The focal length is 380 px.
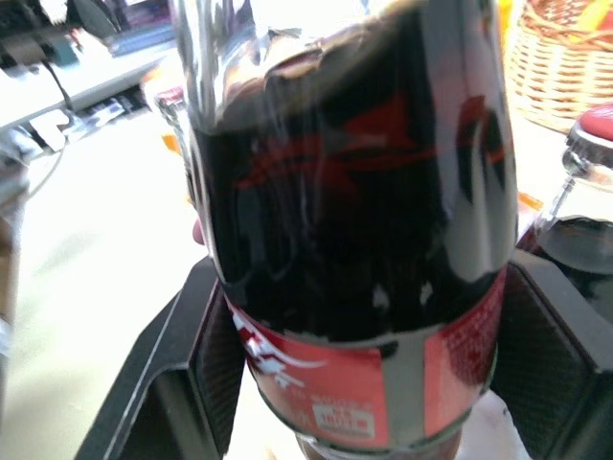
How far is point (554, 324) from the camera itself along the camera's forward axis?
61mm

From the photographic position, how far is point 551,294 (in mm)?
64

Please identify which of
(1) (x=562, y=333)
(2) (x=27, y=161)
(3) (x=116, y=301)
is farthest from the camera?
(2) (x=27, y=161)

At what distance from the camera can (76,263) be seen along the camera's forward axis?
398 mm

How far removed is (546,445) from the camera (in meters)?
0.062

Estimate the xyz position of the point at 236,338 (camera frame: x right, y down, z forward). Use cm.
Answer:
(-1.2, 2.0, 7.1)

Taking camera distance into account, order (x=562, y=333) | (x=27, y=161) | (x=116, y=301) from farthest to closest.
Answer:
(x=27, y=161) → (x=116, y=301) → (x=562, y=333)

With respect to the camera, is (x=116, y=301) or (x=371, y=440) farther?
(x=116, y=301)

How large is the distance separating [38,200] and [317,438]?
58.6 centimetres

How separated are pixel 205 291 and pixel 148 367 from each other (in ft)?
0.054

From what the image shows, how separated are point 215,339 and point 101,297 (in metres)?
0.339

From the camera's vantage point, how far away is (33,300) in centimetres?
36.8

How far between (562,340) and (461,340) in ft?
0.050

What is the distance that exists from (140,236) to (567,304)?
1.347 ft

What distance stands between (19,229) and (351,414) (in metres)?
0.550

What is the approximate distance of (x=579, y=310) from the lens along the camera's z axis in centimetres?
6.1

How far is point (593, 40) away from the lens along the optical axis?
0.324 metres

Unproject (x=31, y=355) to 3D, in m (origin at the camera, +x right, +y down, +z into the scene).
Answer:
(-0.230, 0.106, 0.318)

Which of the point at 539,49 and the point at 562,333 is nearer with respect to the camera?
the point at 562,333

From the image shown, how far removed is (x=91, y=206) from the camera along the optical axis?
1.562 feet

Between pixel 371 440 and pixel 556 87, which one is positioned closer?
pixel 371 440

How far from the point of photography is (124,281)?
0.361 meters

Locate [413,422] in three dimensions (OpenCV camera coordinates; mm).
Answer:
(19, 32, 63)
